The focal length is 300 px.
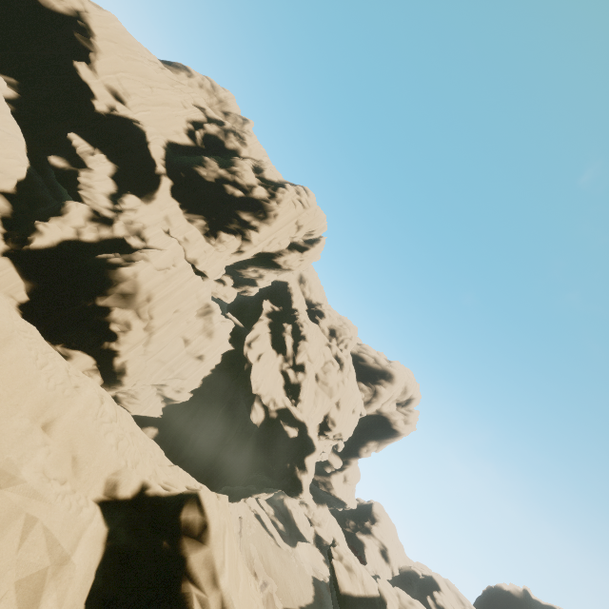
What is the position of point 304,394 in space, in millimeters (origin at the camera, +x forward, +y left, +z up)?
(44500, -70, -13141)

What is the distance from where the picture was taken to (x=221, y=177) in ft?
117

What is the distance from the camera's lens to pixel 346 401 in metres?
52.3

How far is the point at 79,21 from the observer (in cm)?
3191

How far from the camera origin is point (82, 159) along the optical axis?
97.7 ft

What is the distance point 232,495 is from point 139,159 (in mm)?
52124

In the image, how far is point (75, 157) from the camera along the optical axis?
29.8 metres

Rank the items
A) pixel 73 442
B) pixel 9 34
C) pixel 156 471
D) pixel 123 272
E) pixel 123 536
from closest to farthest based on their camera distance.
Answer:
pixel 123 536, pixel 73 442, pixel 156 471, pixel 123 272, pixel 9 34

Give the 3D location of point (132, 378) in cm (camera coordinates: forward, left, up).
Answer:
(2981, 1682, -722)

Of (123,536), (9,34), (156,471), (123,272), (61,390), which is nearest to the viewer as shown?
(123,536)

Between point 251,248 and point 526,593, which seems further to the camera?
point 526,593

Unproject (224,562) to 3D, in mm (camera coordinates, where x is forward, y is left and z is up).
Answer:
(5848, 1544, -4961)

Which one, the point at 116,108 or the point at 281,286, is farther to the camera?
the point at 281,286

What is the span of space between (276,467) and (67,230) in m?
33.1

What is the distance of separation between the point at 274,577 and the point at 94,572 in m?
63.2

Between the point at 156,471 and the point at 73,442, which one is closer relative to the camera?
the point at 73,442

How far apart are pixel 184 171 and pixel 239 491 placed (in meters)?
49.9

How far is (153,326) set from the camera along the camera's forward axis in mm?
29766

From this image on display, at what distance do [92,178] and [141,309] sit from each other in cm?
1347

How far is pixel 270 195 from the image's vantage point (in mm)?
37875

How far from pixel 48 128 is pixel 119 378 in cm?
2611

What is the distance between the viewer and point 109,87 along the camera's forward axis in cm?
3334

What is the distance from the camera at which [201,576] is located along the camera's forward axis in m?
5.55
